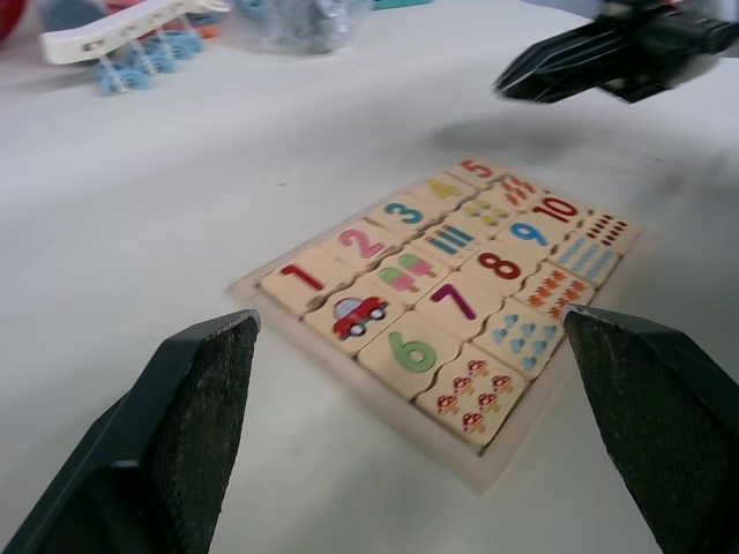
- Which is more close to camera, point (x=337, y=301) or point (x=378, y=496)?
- point (x=378, y=496)
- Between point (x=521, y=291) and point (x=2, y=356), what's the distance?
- Estimated: 207 mm.
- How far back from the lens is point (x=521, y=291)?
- Estimated at 209 mm.
